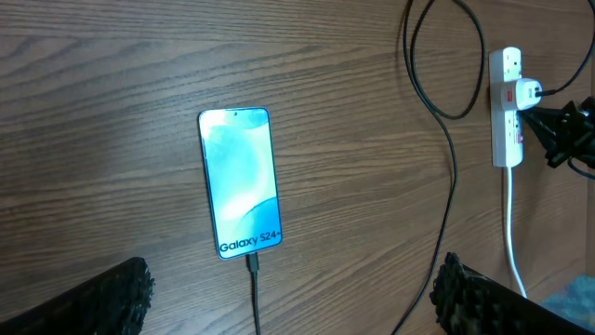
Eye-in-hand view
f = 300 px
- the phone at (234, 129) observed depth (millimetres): 316
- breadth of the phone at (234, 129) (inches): 2.9
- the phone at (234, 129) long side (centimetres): 15.6
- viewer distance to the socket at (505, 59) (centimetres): 50.4
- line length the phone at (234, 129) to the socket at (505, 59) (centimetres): 47.8
